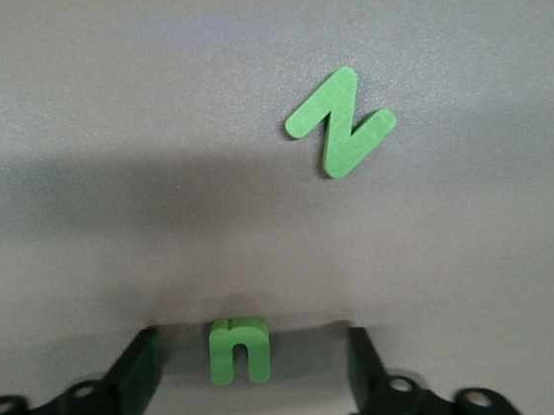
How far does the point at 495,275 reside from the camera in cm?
15.4

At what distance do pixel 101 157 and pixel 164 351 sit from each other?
0.08m

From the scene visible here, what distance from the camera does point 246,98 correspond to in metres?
0.14

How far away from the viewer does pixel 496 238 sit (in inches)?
5.94

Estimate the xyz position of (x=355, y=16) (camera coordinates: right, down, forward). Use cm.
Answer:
(2.8, -6.8, 13.4)

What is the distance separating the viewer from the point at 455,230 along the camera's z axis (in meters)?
0.15

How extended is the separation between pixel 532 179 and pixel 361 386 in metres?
0.10

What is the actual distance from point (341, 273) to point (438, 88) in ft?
0.26

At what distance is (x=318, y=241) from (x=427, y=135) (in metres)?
0.06

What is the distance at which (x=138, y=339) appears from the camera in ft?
0.47

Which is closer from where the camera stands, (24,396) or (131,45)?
(131,45)

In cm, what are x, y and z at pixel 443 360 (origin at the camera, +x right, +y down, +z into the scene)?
(7.0, 6.4, 15.9)

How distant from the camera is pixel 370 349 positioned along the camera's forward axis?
0.435 ft

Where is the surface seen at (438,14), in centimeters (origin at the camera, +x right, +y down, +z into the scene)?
(5.8, -7.0, 13.5)

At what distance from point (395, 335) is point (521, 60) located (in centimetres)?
11.7

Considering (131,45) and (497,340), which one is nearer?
(131,45)

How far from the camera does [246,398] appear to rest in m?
0.16

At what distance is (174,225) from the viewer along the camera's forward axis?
0.470 ft

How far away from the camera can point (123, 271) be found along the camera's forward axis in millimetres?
145

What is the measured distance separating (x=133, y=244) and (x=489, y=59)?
0.15m

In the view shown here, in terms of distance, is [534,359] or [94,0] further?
[534,359]
